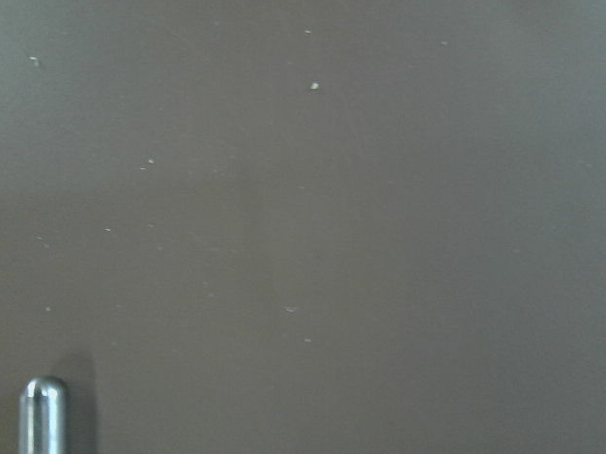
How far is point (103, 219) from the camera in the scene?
10.59 inches

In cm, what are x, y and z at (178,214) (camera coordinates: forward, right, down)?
(26.6, -7.4, -0.7)

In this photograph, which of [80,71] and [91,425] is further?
[80,71]

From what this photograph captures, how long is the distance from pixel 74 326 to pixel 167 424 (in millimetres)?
79

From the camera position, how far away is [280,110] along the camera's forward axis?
0.268 meters

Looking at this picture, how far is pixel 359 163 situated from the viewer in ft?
0.857

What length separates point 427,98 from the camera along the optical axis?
263 mm

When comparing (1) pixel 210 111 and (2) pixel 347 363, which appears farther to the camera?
(1) pixel 210 111

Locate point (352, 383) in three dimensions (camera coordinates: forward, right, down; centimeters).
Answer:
(24.7, 2.7, 8.7)

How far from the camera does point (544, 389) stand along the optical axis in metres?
0.239

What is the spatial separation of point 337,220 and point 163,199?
104mm

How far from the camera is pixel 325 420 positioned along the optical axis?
246 mm

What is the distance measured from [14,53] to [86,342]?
18.9 cm

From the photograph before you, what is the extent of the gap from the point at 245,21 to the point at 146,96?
7.6 centimetres

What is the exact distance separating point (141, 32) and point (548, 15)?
0.806ft

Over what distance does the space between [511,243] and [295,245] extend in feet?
0.396

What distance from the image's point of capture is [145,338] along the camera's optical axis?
0.259 m

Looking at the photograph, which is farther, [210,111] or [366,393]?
[210,111]

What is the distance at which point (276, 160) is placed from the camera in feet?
0.870

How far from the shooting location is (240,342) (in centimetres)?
25.5

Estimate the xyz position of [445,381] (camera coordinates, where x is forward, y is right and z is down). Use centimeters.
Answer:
(24.4, 7.7, 8.4)
